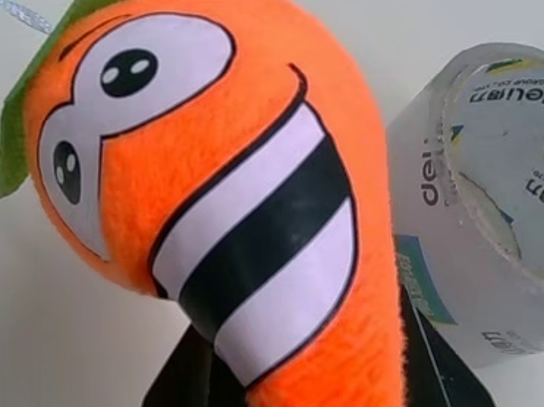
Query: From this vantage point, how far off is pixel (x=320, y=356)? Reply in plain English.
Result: From the viewpoint of this photo, pixel (x=320, y=356) is 0.056 m away.
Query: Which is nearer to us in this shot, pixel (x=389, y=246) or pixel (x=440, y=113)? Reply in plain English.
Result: Of the two, pixel (x=389, y=246) and pixel (x=440, y=113), the one nearest the camera is pixel (x=389, y=246).
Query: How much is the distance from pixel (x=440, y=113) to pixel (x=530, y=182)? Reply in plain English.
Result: Pixel (x=440, y=113) and pixel (x=530, y=182) sit about 0.060 m from each other.
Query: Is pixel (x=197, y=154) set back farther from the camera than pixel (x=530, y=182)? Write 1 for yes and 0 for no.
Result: 0
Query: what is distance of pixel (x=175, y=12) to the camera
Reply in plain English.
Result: The camera sees pixel (x=175, y=12) at a depth of 0.077 m.
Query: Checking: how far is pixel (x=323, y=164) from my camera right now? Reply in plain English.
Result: The camera sees pixel (x=323, y=164) at a depth of 0.062 m.
